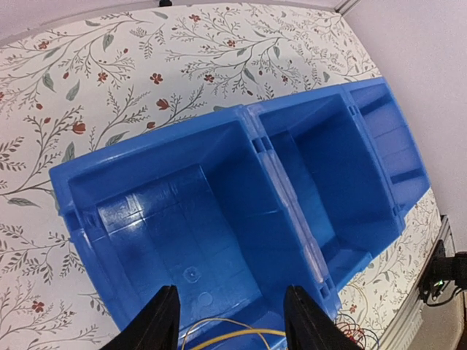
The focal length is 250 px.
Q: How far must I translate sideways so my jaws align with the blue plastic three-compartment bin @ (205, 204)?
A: Roughly 3.0 cm to the left for the blue plastic three-compartment bin @ (205, 204).
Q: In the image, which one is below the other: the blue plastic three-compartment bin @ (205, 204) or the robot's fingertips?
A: In the image, the robot's fingertips are below the blue plastic three-compartment bin @ (205, 204).
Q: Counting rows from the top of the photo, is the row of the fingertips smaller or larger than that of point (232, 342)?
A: The row number is smaller for the fingertips.
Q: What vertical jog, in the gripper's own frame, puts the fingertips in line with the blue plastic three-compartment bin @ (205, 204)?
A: In the gripper's frame, the vertical correction needed to align with the blue plastic three-compartment bin @ (205, 204) is 6.4 cm down.
